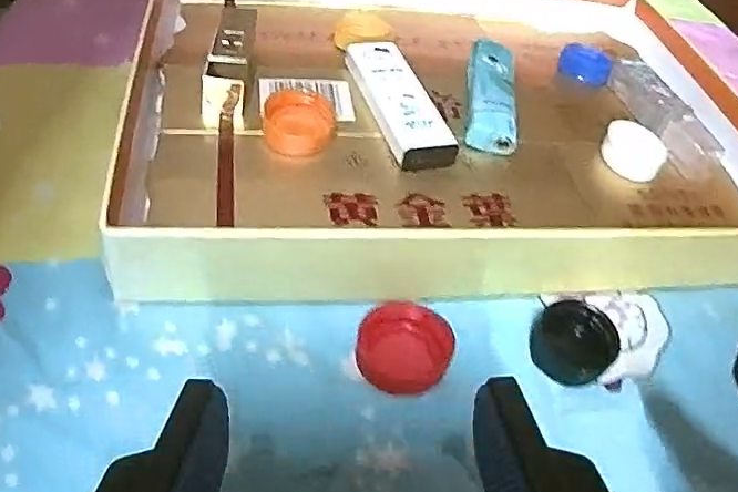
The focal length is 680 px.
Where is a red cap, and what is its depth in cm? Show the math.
Position in the image: (406, 349)
Endpoints: (355, 349), (455, 349)
Size in the image = 455 - 355 = 100 px
Real size ~ 3.1 cm
Distance from the camera = focal length * real size / size in the image = 680 * 3.1 / 100 = 21.1 cm
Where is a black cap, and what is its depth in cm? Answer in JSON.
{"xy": [575, 340], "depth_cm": 21.0}
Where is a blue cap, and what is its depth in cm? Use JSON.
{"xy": [583, 64], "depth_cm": 35.1}
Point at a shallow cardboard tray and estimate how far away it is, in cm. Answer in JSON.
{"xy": [464, 260], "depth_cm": 21.4}
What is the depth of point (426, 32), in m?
0.371
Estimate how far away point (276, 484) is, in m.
0.172
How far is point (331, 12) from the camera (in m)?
0.373
